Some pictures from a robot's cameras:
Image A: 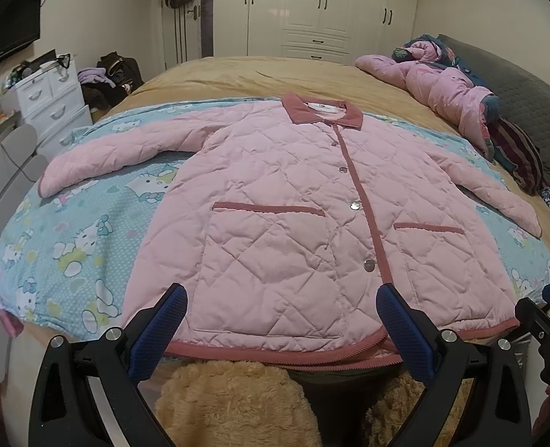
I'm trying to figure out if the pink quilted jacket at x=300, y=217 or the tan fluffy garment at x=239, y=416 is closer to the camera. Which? Pretty sure it's the tan fluffy garment.
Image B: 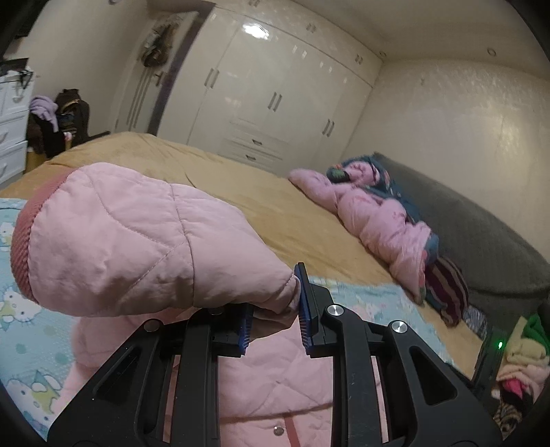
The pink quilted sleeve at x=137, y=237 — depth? Looks like 6.3cm.
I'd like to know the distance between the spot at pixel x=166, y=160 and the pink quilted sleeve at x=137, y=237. About 108.1cm.
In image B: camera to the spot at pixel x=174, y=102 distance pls Around 191.6cm.
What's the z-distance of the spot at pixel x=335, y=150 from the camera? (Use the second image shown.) Estimated at 273.5cm.
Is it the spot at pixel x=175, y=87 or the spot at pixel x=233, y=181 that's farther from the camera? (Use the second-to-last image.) The spot at pixel x=175, y=87 sits farther back.
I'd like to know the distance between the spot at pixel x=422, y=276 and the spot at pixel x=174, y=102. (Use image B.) Somewhere around 261.4cm.
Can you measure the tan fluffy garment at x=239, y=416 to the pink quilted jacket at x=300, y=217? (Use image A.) About 23.7cm.
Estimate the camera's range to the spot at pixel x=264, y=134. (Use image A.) 45.9cm from the camera.
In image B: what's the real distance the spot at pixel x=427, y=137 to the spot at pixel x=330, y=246 ~174.2cm
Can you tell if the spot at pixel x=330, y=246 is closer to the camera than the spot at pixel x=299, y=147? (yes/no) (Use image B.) Yes.
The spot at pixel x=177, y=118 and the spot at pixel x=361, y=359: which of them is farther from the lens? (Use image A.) The spot at pixel x=177, y=118, I'd say.
